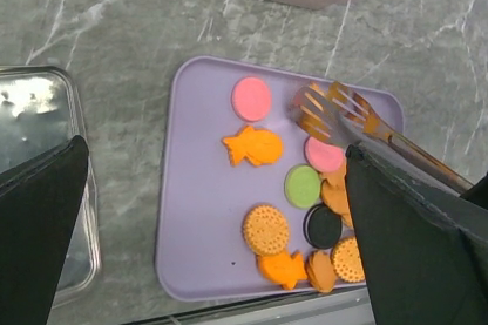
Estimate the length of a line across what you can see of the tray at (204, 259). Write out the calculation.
Actual size ≈ 22.3 cm
Edges: (228, 296), (251, 64)
Size in pixels = √((251 - 228)² + (296 - 64)²) = 233 px
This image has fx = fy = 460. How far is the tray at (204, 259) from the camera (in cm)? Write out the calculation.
Depth = focal length × actual size / size in pixels = 460 × 22.3 / 233 = 44.0 cm
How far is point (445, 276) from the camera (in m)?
0.080
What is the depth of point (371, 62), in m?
0.562
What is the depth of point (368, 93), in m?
0.547
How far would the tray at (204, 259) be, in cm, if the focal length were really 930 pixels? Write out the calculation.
Depth = focal length × actual size / size in pixels = 930 × 22.3 / 233 = 89.0 cm
